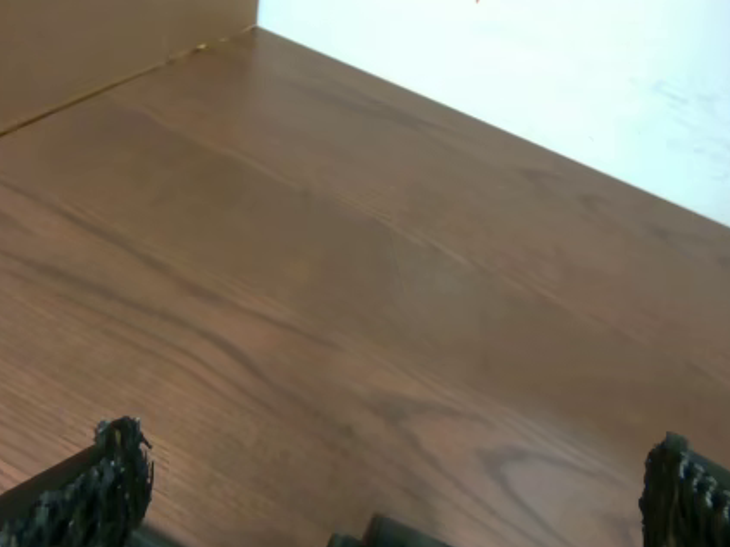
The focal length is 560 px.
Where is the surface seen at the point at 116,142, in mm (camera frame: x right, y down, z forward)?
(-284, -150, 656)

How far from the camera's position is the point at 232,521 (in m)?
0.38

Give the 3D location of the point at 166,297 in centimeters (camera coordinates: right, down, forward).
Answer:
(-17.6, 2.2, 50.9)

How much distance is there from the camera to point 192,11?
0.79 m

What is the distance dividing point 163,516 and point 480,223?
18.45 inches

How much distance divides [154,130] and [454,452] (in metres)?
0.51

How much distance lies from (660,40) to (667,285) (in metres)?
0.33

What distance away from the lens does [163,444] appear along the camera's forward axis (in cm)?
41.4

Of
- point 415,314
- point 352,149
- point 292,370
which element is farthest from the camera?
point 352,149

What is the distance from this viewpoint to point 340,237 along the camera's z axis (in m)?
0.61

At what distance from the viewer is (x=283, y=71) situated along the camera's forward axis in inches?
34.11

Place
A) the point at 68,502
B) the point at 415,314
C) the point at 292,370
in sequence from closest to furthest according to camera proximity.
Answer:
the point at 68,502, the point at 292,370, the point at 415,314

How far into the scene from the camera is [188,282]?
20.69 inches

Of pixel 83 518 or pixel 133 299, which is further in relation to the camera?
pixel 133 299

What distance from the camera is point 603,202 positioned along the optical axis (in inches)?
30.70

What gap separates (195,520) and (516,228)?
48.7 cm

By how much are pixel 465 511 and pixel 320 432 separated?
126 mm

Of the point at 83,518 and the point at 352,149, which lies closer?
the point at 83,518

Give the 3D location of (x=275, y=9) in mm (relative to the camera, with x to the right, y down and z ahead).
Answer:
(-144, -427, 914)

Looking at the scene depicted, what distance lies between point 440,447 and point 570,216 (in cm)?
41.5

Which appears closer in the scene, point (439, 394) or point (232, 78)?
point (439, 394)

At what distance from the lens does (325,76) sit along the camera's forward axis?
2.891 feet

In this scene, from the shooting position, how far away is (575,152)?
845mm
